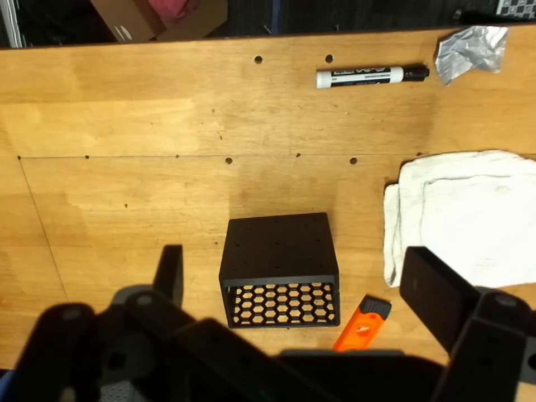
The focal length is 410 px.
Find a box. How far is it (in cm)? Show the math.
Position in the image: (278, 249)
Opposite edges: (219, 272), (337, 269)
Apparent span = sqrt((337 - 219)^2 + (272 - 269)^2) = 118 px
Real span ≈ 13.4 cm
Depth = focal length * real span / apparent span = 410 * 13.4 / 118 = 46.6 cm
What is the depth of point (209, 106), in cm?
51.1
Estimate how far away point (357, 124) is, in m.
0.497
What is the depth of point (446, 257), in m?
0.571
